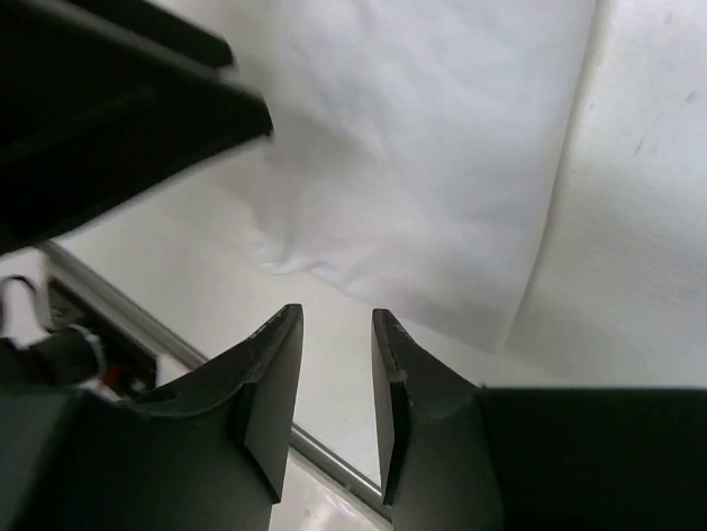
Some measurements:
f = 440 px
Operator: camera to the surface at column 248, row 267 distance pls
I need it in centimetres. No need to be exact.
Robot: 33 cm
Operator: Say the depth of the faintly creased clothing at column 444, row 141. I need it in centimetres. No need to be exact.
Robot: 21 cm
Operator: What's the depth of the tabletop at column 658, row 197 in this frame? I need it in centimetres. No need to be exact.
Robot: 18 cm
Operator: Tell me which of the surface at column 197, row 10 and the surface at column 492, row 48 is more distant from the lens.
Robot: the surface at column 197, row 10
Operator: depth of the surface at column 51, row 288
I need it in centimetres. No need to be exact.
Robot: 50 cm
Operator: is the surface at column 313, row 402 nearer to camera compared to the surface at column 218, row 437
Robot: nope
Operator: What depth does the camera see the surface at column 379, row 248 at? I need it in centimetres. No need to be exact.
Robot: 26 cm
